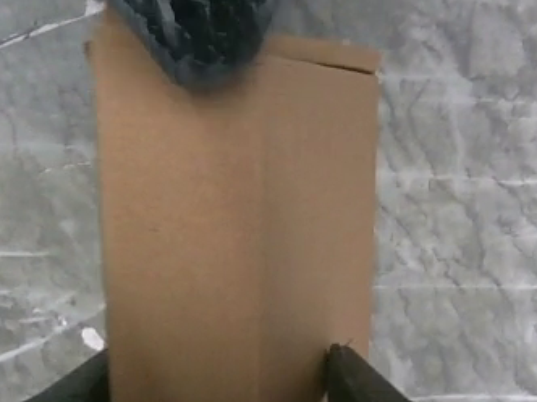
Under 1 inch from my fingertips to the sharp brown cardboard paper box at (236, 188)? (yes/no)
no

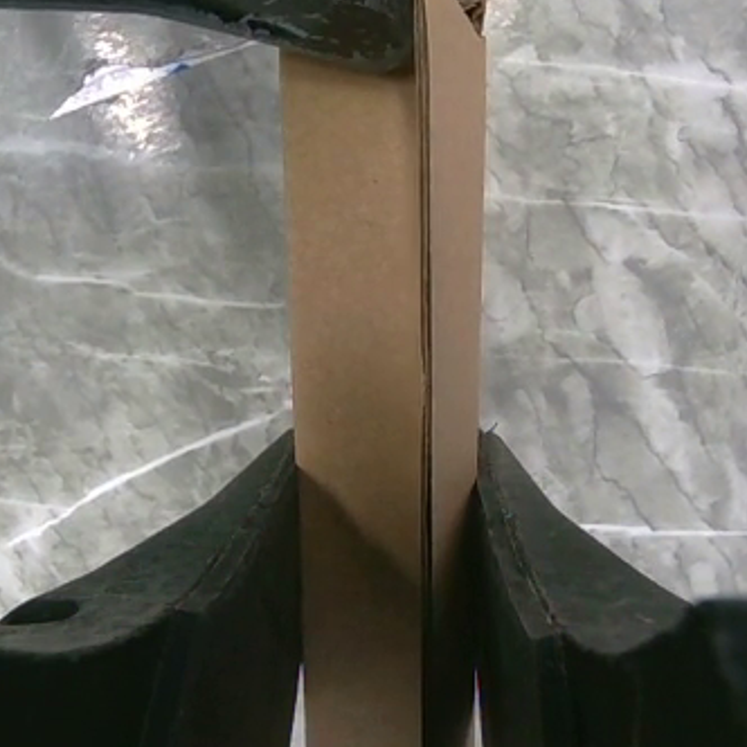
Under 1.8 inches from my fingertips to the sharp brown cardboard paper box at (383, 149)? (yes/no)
no

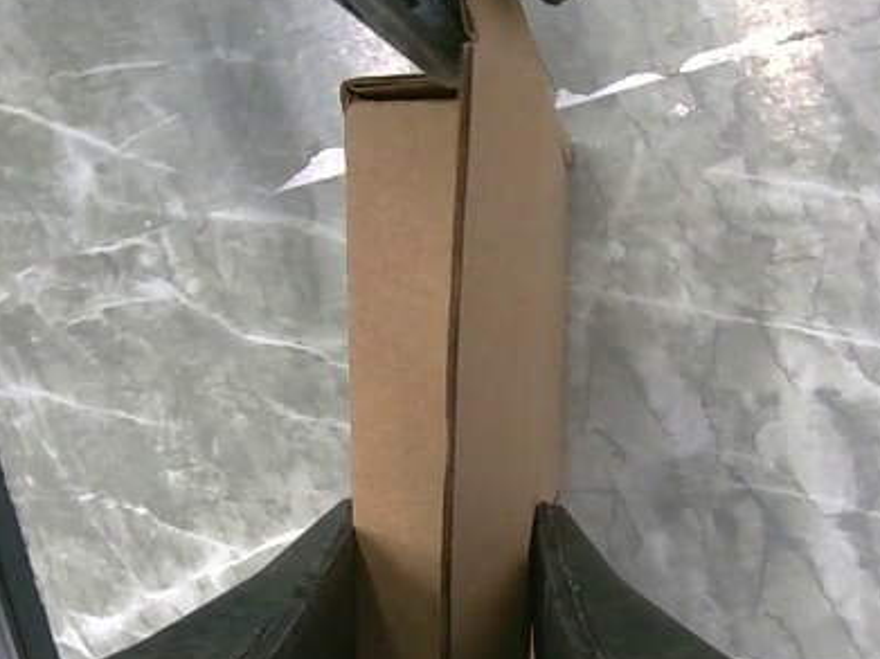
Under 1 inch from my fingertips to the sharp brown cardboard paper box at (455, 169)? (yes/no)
no

